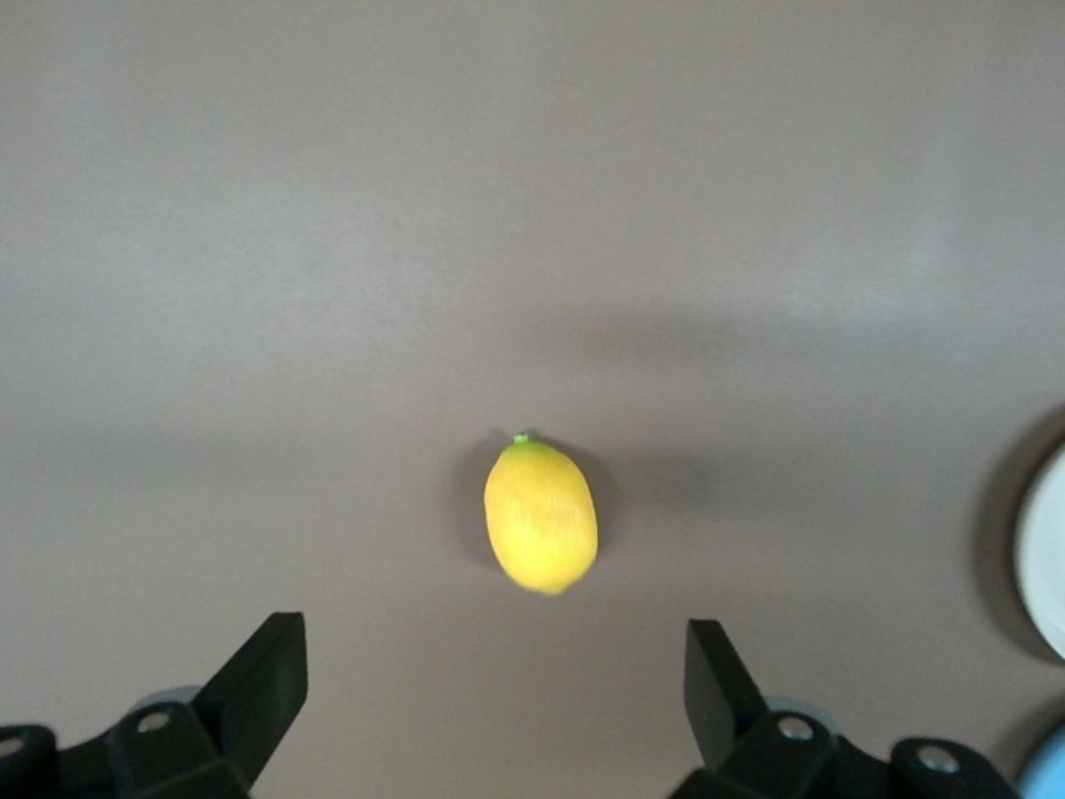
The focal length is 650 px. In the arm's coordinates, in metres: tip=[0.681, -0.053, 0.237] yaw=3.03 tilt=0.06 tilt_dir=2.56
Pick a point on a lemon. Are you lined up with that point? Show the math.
Lemon: pixel (538, 498)
Spot straight below the gripper: (500, 476)
Error right in the image ≈ 0.020 m
Error up in the image ≈ -0.010 m
Image right, in the arm's axes = (cos(yaw), sin(yaw)) = (cos(3.03), sin(3.03)) = (-0.994, 0.111)
Image up, in the arm's axes = (-sin(yaw), cos(yaw)) = (-0.111, -0.994)
Move = error right · image right + error up · image up = 0.020 · (-0.994, 0.111) + (-0.010) · (-0.111, -0.994) = (-0.019, 0.012) m
New position = tip + move = (0.681, -0.053) + (-0.019, 0.012) = (0.662, -0.041) m
Distance to move = √((-0.019)² + 0.012²) = 0.022 m
Lined up (within 0.02 m)? 0.022 ≥ 0.02, so no
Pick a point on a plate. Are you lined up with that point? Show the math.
Plate: pixel (1040, 523)
Spot straight below the gripper: (500, 476)
Error right in the image ≈ 0.347 m
Error up in the image ≈ -0.048 m
Image right, in the arm's axes = (cos(yaw), sin(yaw)) = (cos(3.03), sin(3.03)) = (-0.994, 0.111)
Image up, in the arm's axes = (-sin(yaw), cos(yaw)) = (-0.111, -0.994)
Move = error right · image right + error up · image up = 0.347 · (-0.994, 0.111) + (-0.048) · (-0.111, -0.994) = (-0.340, 0.086) m
New position = tip + move = (0.681, -0.053) + (-0.340, 0.086) = (0.341, 0.033) m
Distance to move = √((-0.340)² + 0.086²) = 0.351 m
Lined up (within 0.02 m)? 0.351 ≥ 0.02, so no
